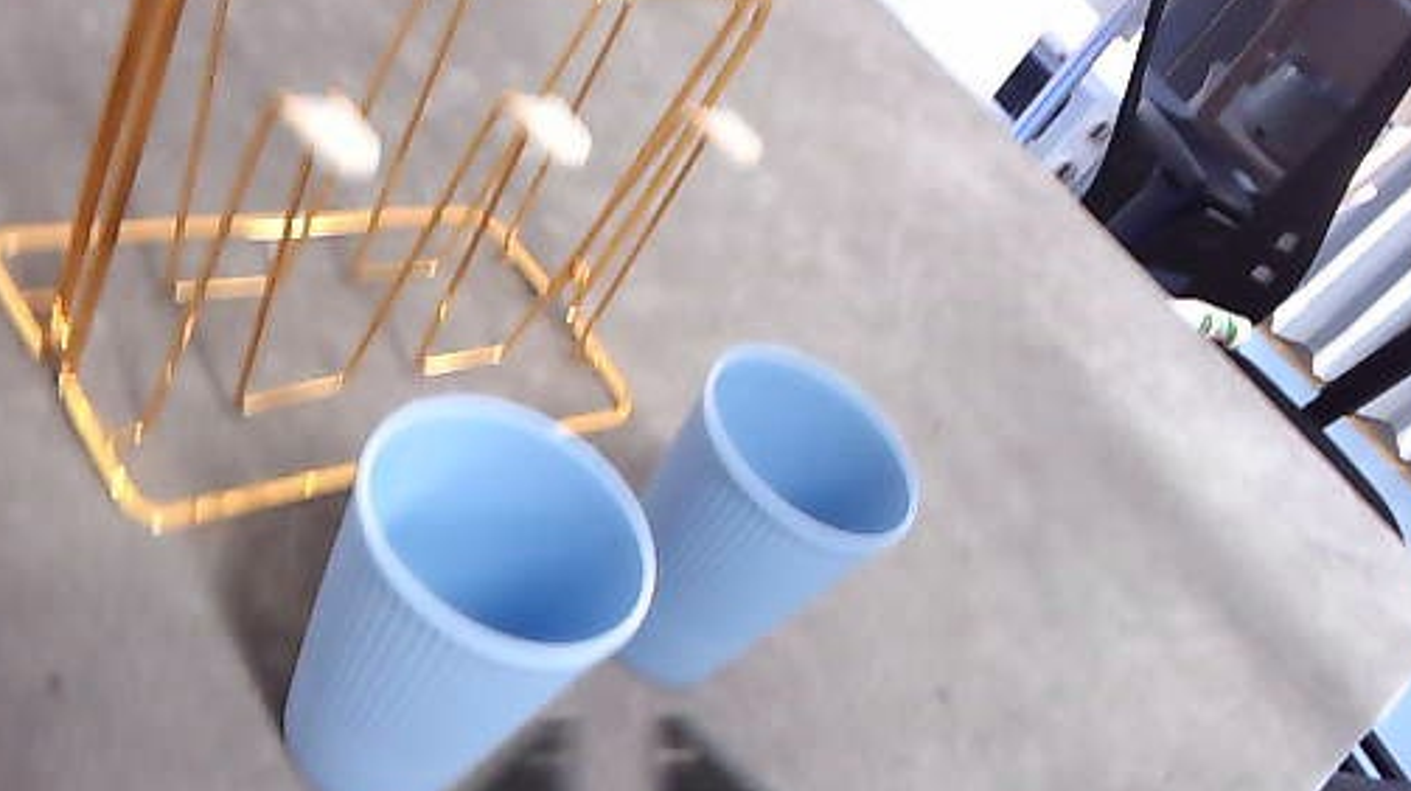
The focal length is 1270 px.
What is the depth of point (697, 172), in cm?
73.1
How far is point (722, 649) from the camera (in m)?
0.451
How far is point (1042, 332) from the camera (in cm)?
81.7
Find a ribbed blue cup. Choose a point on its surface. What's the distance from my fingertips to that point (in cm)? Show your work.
Where the fingertips would meet: at (612, 760), depth ≈ 13.3 cm
Ribbed blue cup: at (812, 486), depth ≈ 46.3 cm
Ahead = object depth - fingertip depth = 46.3 - 13.3 = 33.0 cm
Right of the fingertips ≈ 7.3 cm
Down from the fingertips ≈ -3.3 cm
Distance = √(ahead² + right² + down²) = √(33.0² + 7.3² + (-3.3)²) = 34.0 cm
